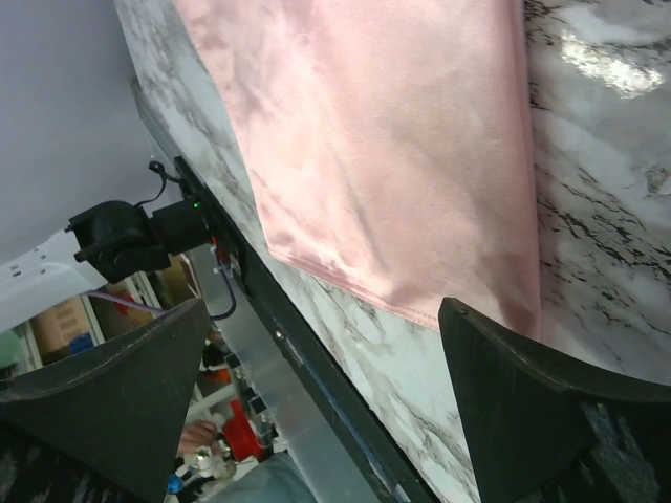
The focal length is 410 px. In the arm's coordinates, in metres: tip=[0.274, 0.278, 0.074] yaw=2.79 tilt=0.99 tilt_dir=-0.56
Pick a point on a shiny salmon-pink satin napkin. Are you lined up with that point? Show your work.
Shiny salmon-pink satin napkin: pixel (379, 112)
Going straight down, the gripper lands at: (437, 250)
Error right in the image ≈ -0.039 m
Error up in the image ≈ 0.048 m
Image right, in the arm's axes = (cos(yaw), sin(yaw)) = (cos(2.79), sin(2.79)) = (-0.939, 0.344)
Image up, in the arm's axes = (-sin(yaw), cos(yaw)) = (-0.344, -0.939)
Move = error right × image right + error up × image up = -0.039 × (-0.939, 0.344) + 0.048 × (-0.344, -0.939) = (0.020, -0.058) m
Target = tip + move = (0.274, 0.278) + (0.020, -0.058) = (0.294, 0.220) m
Distance to move = √(0.020² + (-0.058)²) = 0.061 m
Lined up (within 0.02 m)? 0.061 ≥ 0.02, so no
